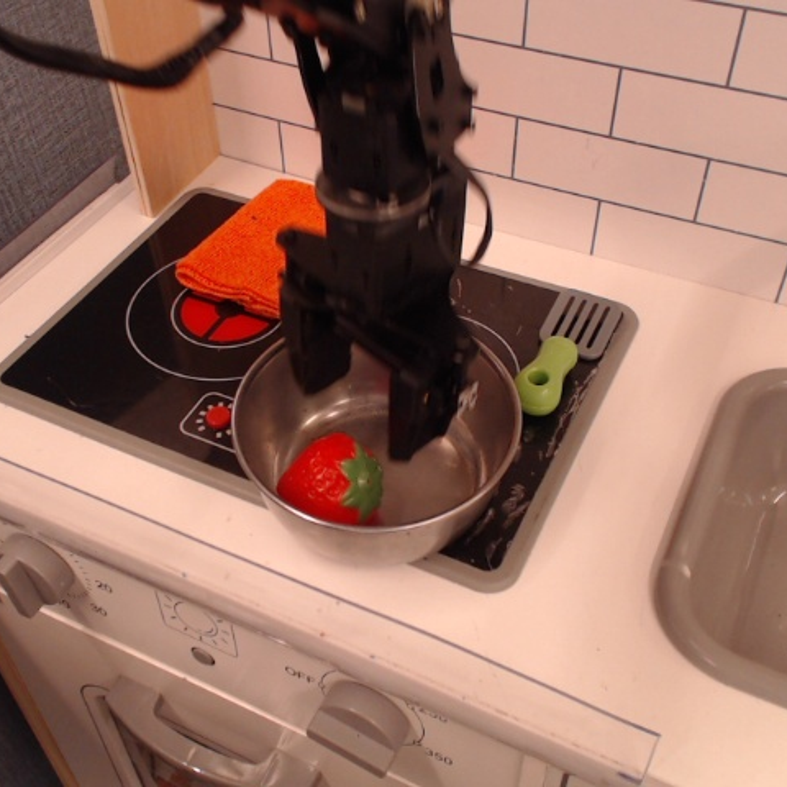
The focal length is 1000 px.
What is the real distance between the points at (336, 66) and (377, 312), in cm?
8.5
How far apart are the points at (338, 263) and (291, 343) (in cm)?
6.0
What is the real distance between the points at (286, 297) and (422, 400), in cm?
7.4
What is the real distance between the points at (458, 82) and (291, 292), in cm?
11.1
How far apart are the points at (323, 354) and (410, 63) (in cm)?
15.1
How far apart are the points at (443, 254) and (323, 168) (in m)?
0.060
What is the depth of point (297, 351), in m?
0.408
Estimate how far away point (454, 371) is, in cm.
35.3
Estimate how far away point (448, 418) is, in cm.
39.2
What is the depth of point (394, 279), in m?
0.355
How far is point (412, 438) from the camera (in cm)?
37.7
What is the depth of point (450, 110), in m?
0.324
